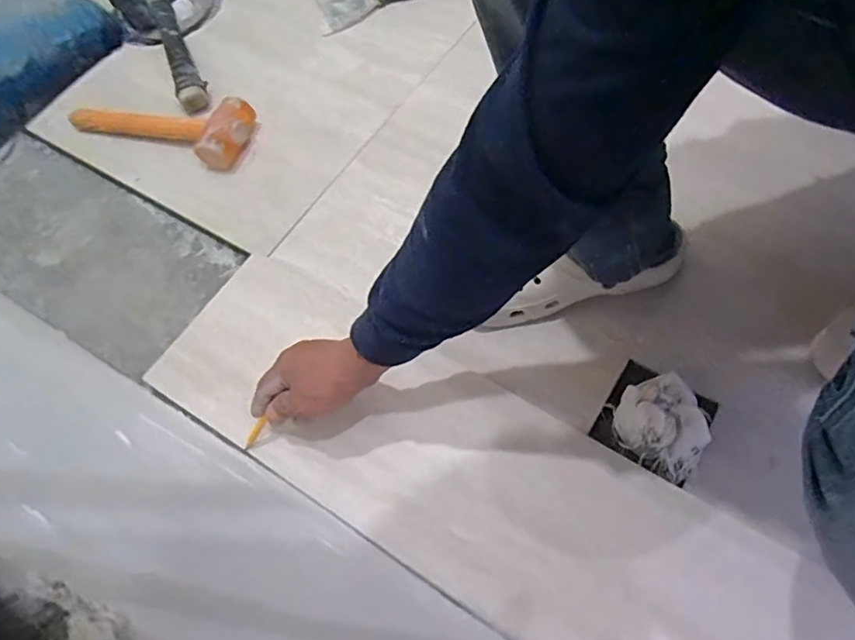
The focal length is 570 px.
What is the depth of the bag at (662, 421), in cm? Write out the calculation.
Opposite edges: (622, 392), (702, 454)
Physical size ≈ 10.2 cm
Apparent size = √((702 − 622)² + (454 − 392)²) = 101 px
Depth = focal length × physical size / apparent size = 570 × 10.2 / 101 = 57.6 cm
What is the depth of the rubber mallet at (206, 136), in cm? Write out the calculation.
Opposite edges: (75, 127), (257, 113)
Physical size ≈ 26.5 cm
Apparent size = √((257 − 75)² + (127 − 113)²) = 183 px
Depth = focal length × physical size / apparent size = 570 × 26.5 / 183 = 82.5 cm
